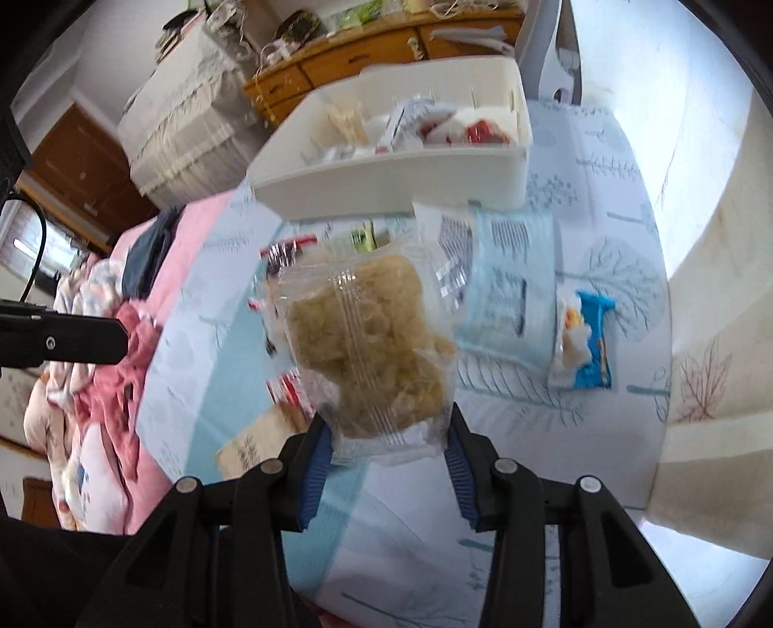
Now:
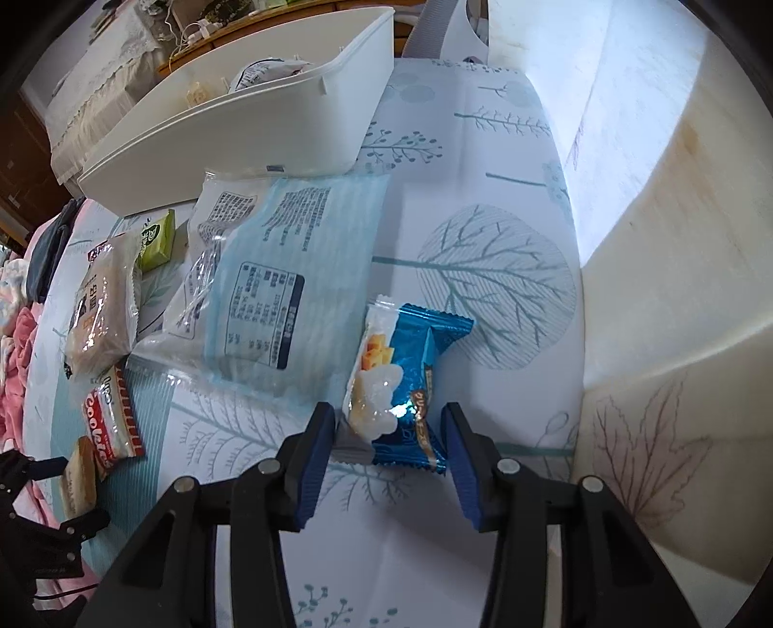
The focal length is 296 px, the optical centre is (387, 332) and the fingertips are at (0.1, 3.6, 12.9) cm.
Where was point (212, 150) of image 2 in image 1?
[415, 183]
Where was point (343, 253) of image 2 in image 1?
[543, 266]
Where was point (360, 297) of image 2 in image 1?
[553, 294]
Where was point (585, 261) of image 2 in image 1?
[670, 276]
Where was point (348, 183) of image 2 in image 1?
[531, 218]
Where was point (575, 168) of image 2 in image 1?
[661, 210]
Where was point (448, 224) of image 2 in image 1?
[591, 251]
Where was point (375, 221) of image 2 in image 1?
[552, 246]
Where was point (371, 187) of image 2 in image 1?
[545, 222]
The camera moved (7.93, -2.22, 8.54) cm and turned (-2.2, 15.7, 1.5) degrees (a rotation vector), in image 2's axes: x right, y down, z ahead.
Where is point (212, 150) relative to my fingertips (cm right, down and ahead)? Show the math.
In image 1: (415, 183)
Lens distortion: too large to triangulate
Depth: about 13.8 cm
Right of the camera: about -11.2 cm
Down from the camera: about -11.6 cm
From the fingertips = (right, down, depth) - fingertips = (-11.2, -11.6, 13.8) - (0.1, 3.6, 12.9) = (-11.3, -15.2, 0.9) cm
Between the fingers? no
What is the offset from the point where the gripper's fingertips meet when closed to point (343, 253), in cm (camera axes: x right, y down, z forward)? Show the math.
In image 1: (543, 266)
Lens distortion: too large to triangulate
Depth: about 13.6 cm
Right of the camera: about -2.1 cm
Down from the camera: about -3.8 cm
From the fingertips = (right, down, depth) - fingertips = (-2.1, -3.8, 13.6) - (0.1, 3.6, 12.9) = (-2.2, -7.4, 0.7) cm
Between the fingers? no
